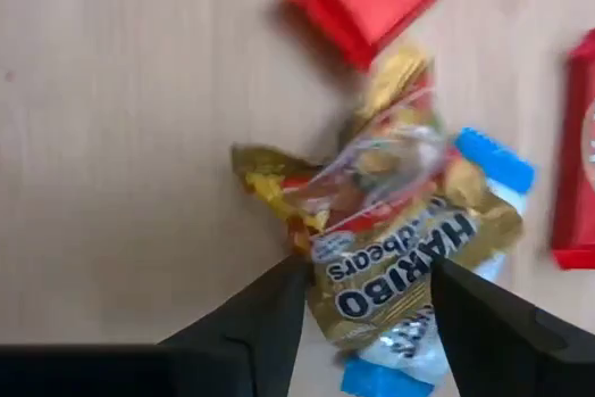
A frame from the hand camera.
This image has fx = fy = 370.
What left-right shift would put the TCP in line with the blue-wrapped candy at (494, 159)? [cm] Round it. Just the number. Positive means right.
4

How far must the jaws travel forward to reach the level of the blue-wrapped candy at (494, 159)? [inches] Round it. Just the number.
1

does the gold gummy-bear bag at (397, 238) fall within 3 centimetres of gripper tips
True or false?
true

